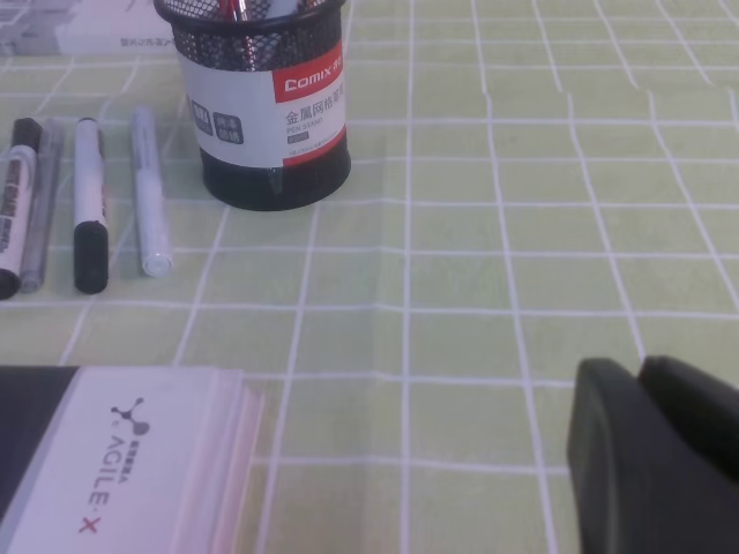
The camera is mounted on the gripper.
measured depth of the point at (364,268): 32.5cm
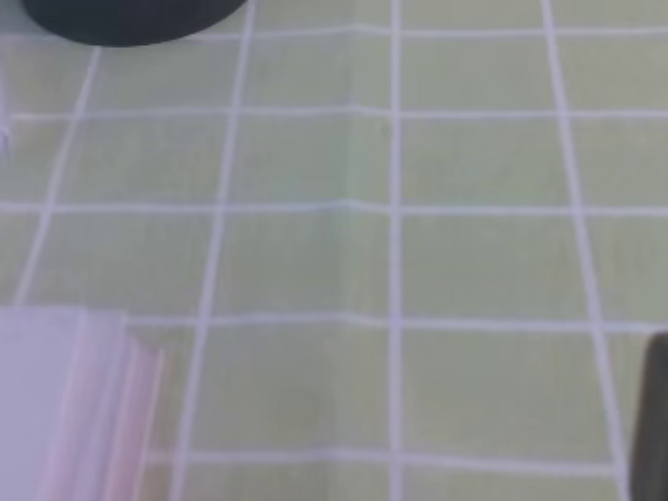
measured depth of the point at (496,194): 30.6cm
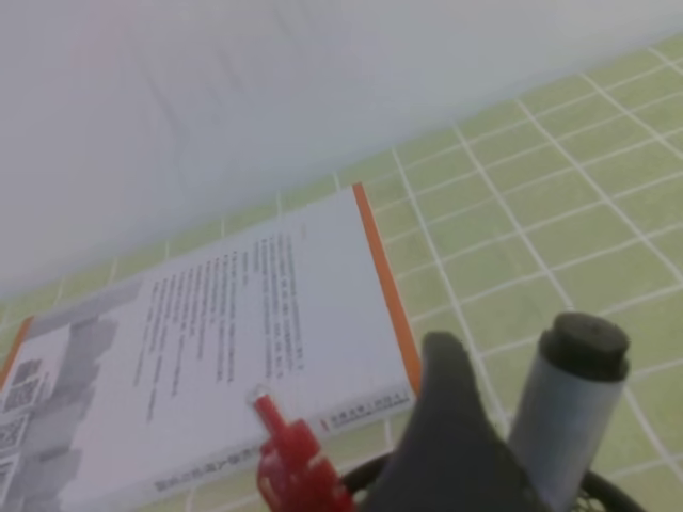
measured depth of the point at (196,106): 46.9cm
